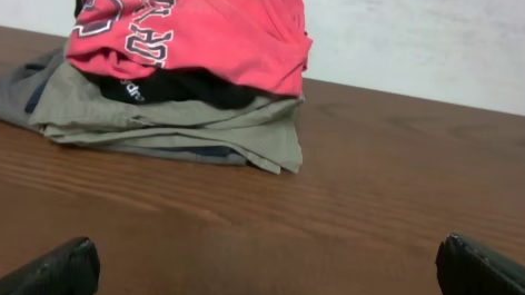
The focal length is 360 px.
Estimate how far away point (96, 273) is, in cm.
9.6
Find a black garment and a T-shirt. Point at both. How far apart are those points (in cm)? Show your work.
Black garment: at (179, 85), depth ≈ 36.5 cm
T-shirt: at (169, 20), depth ≈ 36.4 cm
Gap in the image plane ≈ 6.6 cm
Depth gap = 36.5 − 36.4 = 0.1 cm
Straight-line distance = √(gap in the image plane² + depth gap²) = √(6.6² + 0.1²) = 6.6 cm
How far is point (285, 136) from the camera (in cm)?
41.5
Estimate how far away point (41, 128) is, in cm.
35.0
